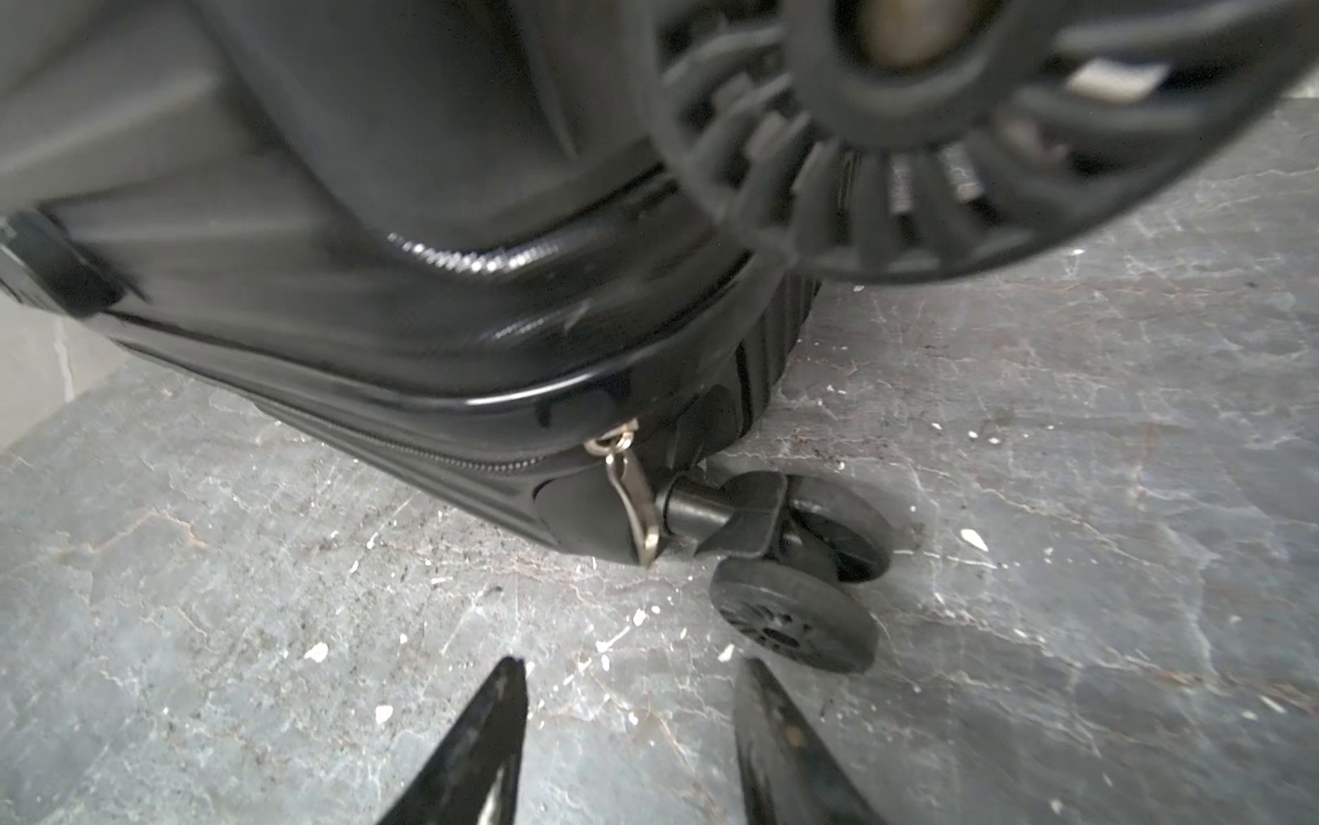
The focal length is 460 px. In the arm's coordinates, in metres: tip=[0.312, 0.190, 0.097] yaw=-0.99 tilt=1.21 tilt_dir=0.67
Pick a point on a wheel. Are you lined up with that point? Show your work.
Wheel: at (790, 611)
Where the gripper would land if lowered straight down: (700, 750)
Error right in the picture: about 0.034 m
Error up in the picture: about 0.021 m
Picture right, in the arm's axes = (cos(yaw), sin(yaw)) = (cos(-0.99), sin(-0.99)) = (0.549, -0.836)
Picture up, in the arm's axes = (-sin(yaw), cos(yaw)) = (0.836, 0.549)
Move = error right * picture right + error up * picture up = 0.034 * (0.549, -0.836) + 0.021 * (0.836, 0.549) = (0.036, -0.017) m
Target = tip + move = (0.312, 0.190) + (0.036, -0.017) = (0.348, 0.173) m
Length of the move = sqrt(0.036^2 + (-0.017)^2) = 0.040 m
Lined up (within 0.02 m)? 0.040 >= 0.02, so no
